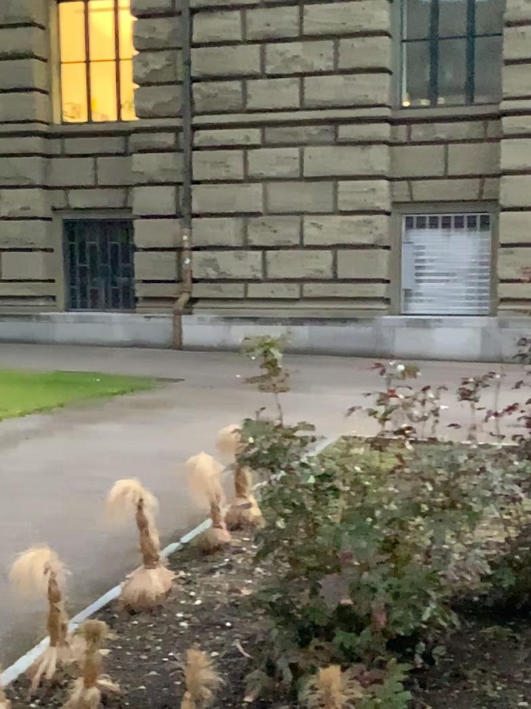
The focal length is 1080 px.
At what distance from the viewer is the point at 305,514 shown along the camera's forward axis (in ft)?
11.4

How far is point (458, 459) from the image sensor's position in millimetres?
3395

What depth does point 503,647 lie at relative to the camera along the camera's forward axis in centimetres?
365

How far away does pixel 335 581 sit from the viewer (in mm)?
3355

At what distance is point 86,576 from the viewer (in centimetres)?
498

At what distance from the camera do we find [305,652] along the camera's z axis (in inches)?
138

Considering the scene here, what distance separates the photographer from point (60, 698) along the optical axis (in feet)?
11.3

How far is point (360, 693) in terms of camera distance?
10.7ft
